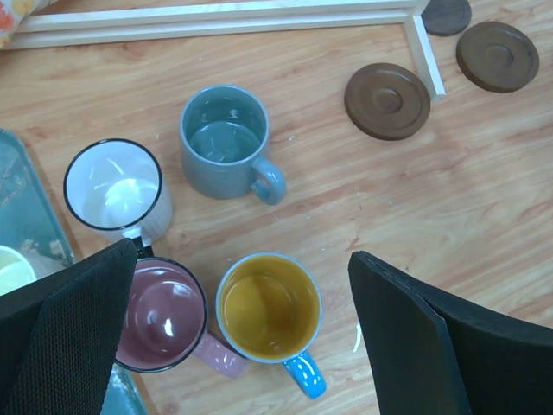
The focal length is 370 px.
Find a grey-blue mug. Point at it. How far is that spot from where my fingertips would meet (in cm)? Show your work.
Where the fingertips would meet: pixel (240, 257), depth ≈ 14.9 cm
Grey-blue mug: pixel (229, 169), depth ≈ 36.4 cm
Forward = object depth − fingertip depth = 36.4 − 14.9 = 21.5 cm
Right of the fingertips ≈ -1.2 cm
Down from the fingertips ≈ -5.9 cm
Straight-line distance = √(forward² + right² + down²) = √(21.5² + (-1.2)² + (-5.9)²) = 22.3 cm
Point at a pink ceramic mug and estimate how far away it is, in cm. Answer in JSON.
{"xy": [166, 333], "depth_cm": 38.3}
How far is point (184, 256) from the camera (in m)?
0.42
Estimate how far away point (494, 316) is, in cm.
8.5
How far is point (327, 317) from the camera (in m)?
0.40
